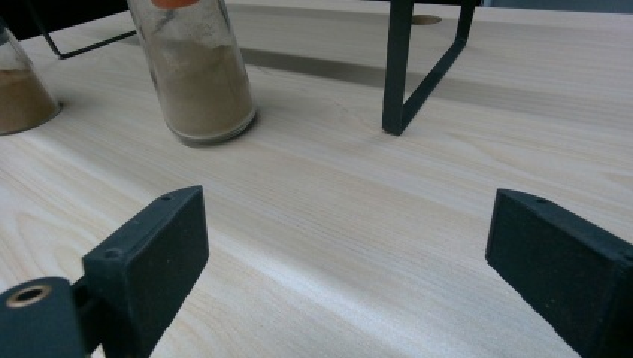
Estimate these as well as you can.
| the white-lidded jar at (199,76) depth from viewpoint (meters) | 0.218 |
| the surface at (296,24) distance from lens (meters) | 0.487 |
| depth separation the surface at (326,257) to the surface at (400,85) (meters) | 0.048 |
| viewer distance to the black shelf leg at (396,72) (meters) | 0.205 |
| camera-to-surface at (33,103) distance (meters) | 0.284 |
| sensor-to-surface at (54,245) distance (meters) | 0.179 |
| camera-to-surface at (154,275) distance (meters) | 0.065 |
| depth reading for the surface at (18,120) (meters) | 0.280 |
